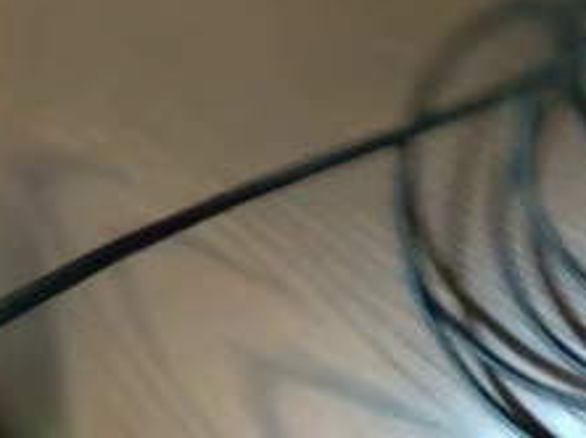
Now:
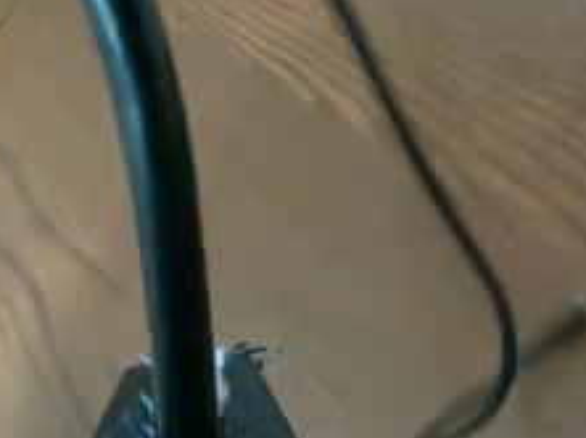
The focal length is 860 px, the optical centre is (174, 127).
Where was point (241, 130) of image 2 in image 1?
out of view
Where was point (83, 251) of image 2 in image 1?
out of view
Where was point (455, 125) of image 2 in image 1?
out of view
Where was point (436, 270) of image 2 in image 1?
out of view
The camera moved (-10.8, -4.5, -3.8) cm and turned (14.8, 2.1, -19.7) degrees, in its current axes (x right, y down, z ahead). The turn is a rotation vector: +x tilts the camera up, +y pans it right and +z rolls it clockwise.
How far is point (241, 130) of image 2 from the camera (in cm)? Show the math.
Match in image 1: out of view, so can't triangulate
Depth: about 60.3 cm
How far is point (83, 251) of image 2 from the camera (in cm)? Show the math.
Match in image 1: out of view, so can't triangulate
Depth: about 64.1 cm
